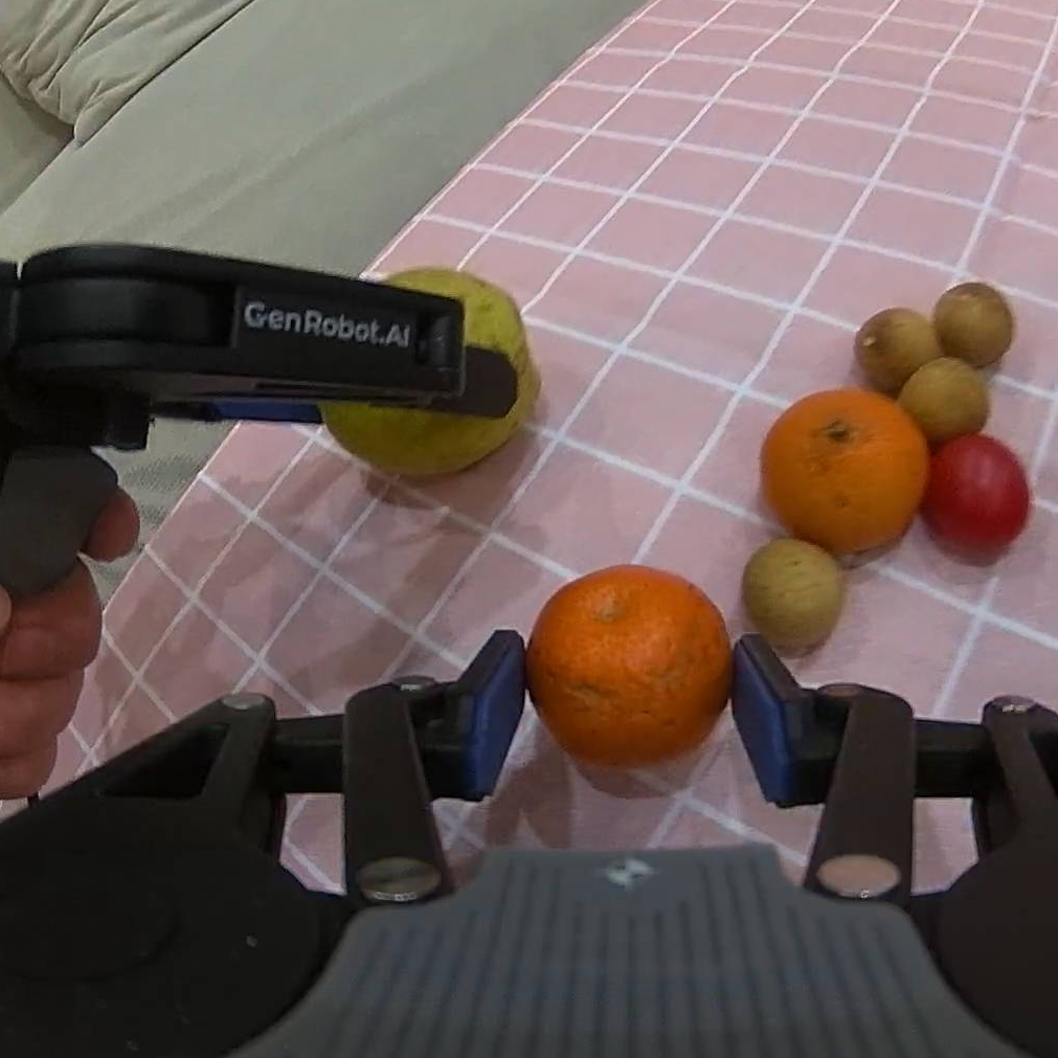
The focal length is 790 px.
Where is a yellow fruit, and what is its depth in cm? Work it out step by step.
Position in the image: (790, 581)
Endpoints: (793, 539), (793, 651)
Span in pixels = 651 − 539 = 112 px
Actual span ≈ 2.8 cm
Distance = focal length × actual span ÷ span in pixels = 790 × 2.8 ÷ 112 = 19.8 cm
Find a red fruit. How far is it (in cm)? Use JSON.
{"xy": [976, 504], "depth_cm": 18.6}
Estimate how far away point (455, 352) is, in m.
0.158
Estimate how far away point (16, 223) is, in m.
0.551
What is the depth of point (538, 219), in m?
0.322
